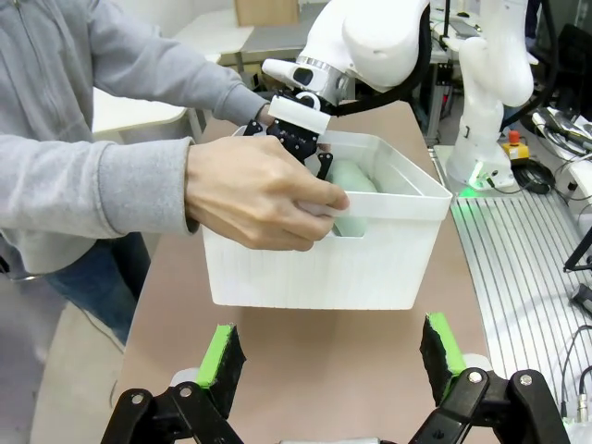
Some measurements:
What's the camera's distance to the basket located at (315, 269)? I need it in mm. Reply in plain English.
Measured from the camera, the basket located at (315, 269) is 367 millimetres away.
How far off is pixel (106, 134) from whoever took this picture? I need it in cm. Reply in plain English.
The z-distance from the camera to pixel (106, 134) is 104.8 centimetres.
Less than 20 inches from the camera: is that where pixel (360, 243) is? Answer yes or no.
yes
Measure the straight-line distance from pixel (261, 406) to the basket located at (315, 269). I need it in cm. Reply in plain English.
distance from pixel (261, 406) to the basket located at (315, 269) is roughly 23.5 centimetres
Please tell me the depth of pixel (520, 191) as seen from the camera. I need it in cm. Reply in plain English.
From where the picture was taken, pixel (520, 191) is about 86.3 centimetres away.
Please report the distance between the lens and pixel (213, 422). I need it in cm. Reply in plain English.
The range from the camera to pixel (213, 422) is 7.9 centimetres.
